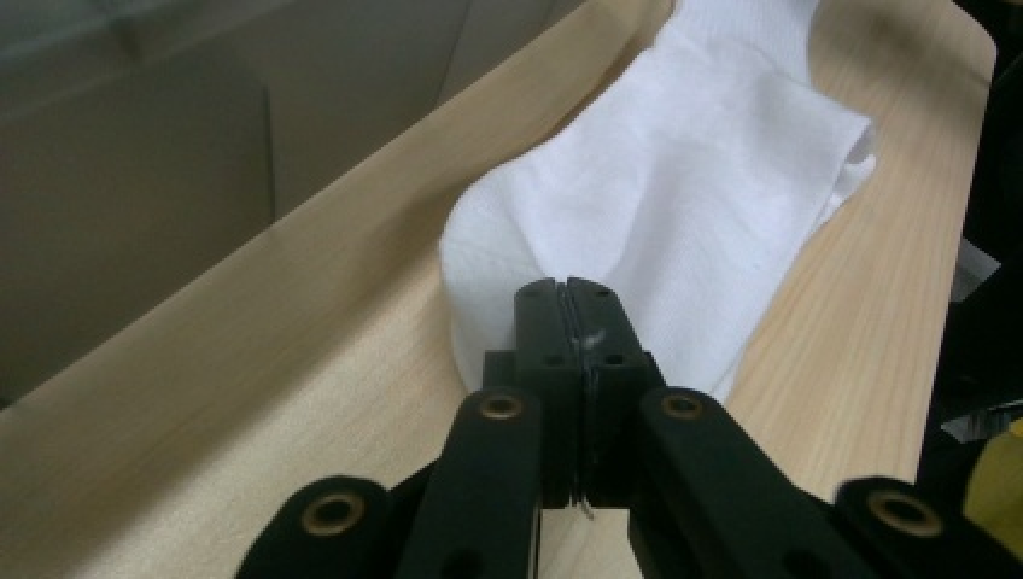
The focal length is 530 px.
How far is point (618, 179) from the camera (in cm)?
16.4
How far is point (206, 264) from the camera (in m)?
0.115
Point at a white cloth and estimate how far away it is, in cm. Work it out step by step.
Position in the image: (667, 203)
Opposite edges: (577, 120), (754, 324)
Size in the image = √((754 - 577)² + (324 - 120)²) = 270 px
Real size ≈ 8.3 cm
Depth = focal length · real size / size in the image = 530 · 8.3 / 270 = 16.3 cm
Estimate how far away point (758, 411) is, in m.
0.155
